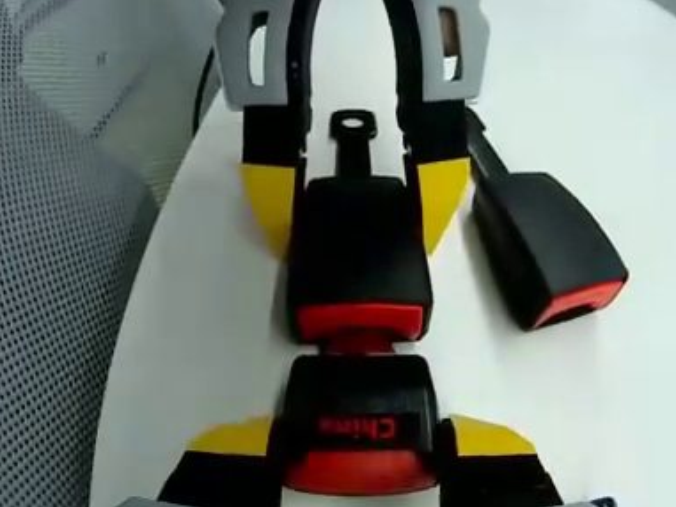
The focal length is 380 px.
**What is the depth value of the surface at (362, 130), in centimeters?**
21.6 centimeters

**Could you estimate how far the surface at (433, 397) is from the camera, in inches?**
4.4 inches

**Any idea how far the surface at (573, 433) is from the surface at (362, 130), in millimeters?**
196 millimeters

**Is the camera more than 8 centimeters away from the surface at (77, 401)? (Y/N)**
Y

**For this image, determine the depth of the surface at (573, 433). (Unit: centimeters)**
12.2 centimeters

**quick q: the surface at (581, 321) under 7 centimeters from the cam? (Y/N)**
N

